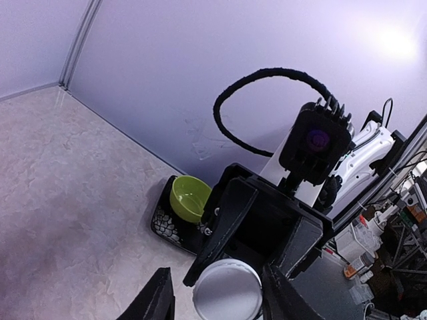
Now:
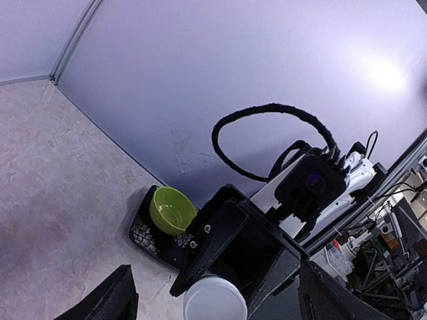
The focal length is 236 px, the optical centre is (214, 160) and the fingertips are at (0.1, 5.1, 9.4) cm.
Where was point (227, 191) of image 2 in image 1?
[233, 170]
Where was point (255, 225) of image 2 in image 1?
[267, 199]
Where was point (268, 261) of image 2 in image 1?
[286, 234]
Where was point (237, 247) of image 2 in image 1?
[252, 227]
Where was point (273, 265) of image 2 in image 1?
[291, 237]
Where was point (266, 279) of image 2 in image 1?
[285, 253]
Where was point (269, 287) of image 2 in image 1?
[290, 262]
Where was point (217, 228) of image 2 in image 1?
[224, 208]
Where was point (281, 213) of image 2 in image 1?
[293, 182]
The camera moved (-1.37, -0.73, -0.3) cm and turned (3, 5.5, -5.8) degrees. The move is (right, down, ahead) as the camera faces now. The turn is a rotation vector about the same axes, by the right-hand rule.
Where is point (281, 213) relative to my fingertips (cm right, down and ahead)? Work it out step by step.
Same point in image 1: (293, 182)
Lens distortion: small
With the camera's turn undone = (293, 182) rotated by (-3, -5.5, 5.8) degrees = (266, 200)
Disparity in x = 266 - 281 = -15 px
Pixels from centre = 266 - 214 = 52 px
Depth = (focal length * move right - pixels from centre * move ahead) / disparity = (236 * (-1.37) - 52 * (-0.3)) / (-15) = (-323.32 - (-15.6)) / (-15) = -307.72 / (-15) = 20.5 cm
Right of the camera: about 6.1 cm
Down from the camera: about 4.8 cm
From the fingertips = (right, down, depth) - fingertips = (6.1, 4.8, 20.5) - (0.1, 5.1, 9.4) = (6.0, -0.3, 11.1) cm
Between the fingers? no
